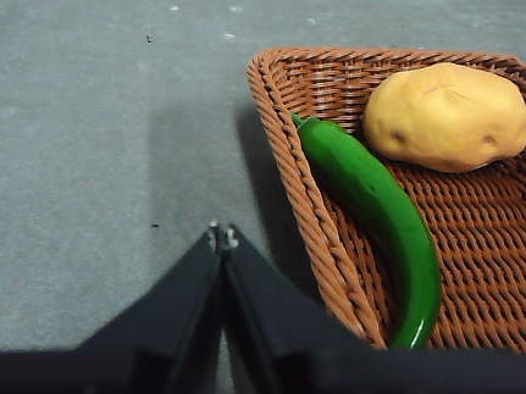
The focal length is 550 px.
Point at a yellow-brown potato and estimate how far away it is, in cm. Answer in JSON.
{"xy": [446, 117], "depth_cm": 31.1}
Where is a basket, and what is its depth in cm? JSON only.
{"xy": [515, 225], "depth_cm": 31.2}
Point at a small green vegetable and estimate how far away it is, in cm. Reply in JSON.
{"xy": [355, 178], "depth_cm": 29.2}
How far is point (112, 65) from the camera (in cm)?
45.7
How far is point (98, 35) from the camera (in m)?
0.503
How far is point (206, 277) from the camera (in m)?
0.102
